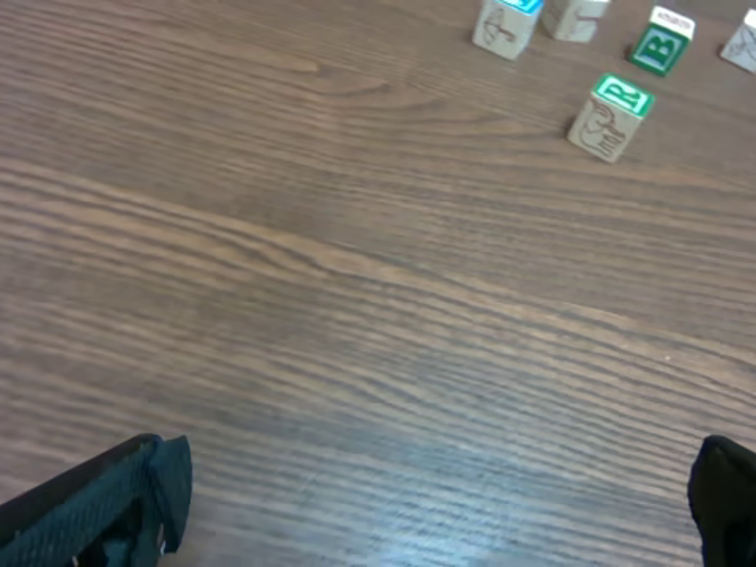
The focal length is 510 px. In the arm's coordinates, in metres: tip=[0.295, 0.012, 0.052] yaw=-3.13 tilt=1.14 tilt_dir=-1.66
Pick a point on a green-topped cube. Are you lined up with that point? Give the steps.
Green-topped cube: at (667, 37)
Going straight down, the gripper lands at: (366, 540)
Gap right in the picture ≈ 0.178 m
Gap up in the picture ≈ 0.311 m
Picture right, in the arm's axes = (cos(yaw), sin(yaw)) = (cos(-3.13), sin(-3.13)) = (-1.000, -0.012)
Picture up, in the arm's axes = (-sin(yaw), cos(yaw)) = (0.012, -1.000)
Move = gap right × picture right + gap up × picture up = 0.178 × (-1.000, -0.012) + 0.311 × (0.012, -1.000) = (-0.174, -0.313) m
New position = tip + move = (0.295, 0.012) + (-0.174, -0.313) = (0.121, -0.301) m
Length of the move = √((-0.174)² + (-0.313)²) = 0.358 m
Lined up (within 0.02 m)? 0.358 ≥ 0.02, so no
